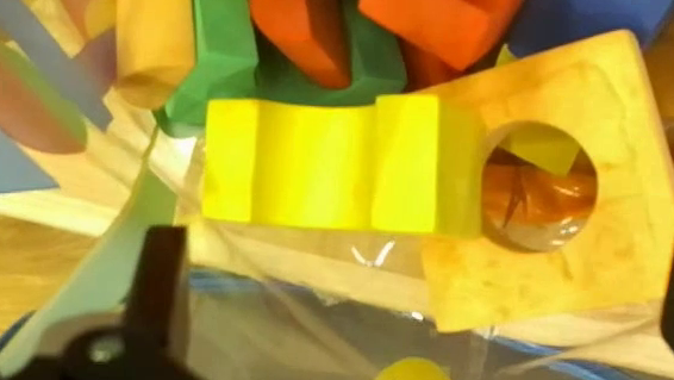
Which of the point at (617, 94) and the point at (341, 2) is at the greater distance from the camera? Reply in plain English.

The point at (341, 2) is the more distant one.

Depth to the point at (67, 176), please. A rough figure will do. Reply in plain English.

The depth is 216 millimetres.

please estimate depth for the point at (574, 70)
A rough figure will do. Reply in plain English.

I'd say 249 millimetres.

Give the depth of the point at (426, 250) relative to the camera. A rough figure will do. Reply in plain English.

271 millimetres, roughly.

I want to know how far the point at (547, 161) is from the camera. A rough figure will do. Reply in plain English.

I'd estimate 304 millimetres.

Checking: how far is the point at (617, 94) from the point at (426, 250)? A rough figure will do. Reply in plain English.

approx 71 millimetres

